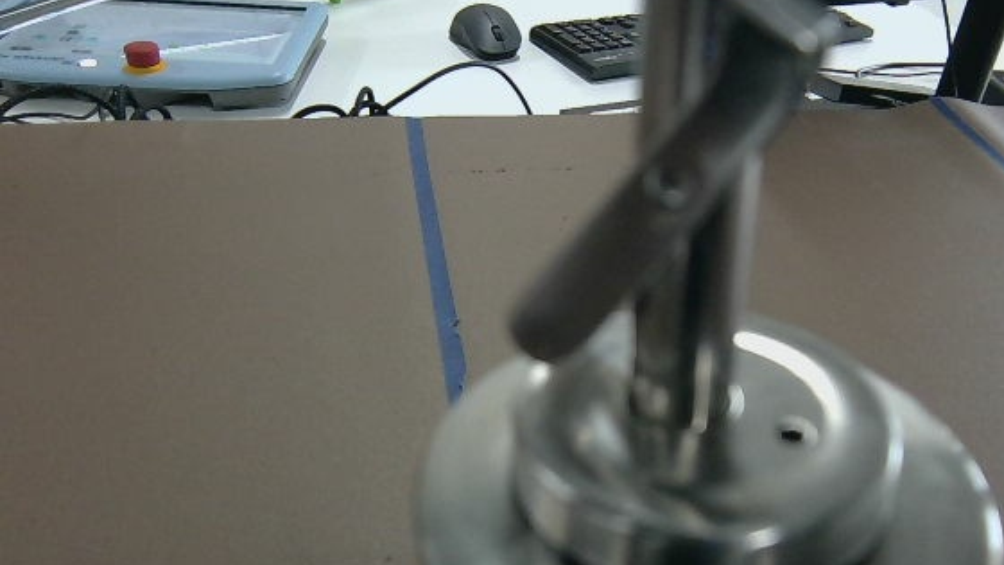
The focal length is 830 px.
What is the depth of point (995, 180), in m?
0.563
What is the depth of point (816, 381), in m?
0.149
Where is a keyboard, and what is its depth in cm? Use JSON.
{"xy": [599, 45], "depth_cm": 93.5}
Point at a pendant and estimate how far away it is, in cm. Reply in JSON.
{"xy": [164, 43], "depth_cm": 79.4}
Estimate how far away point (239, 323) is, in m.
0.371
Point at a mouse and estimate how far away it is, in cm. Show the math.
Location: (486, 29)
Edges: (449, 32), (519, 32)
Apparent size = 519 - 449 = 70 px
True size ≈ 8.2 cm
Distance = focal length * true size / apparent size = 830 * 8.2 / 70 = 97.2 cm
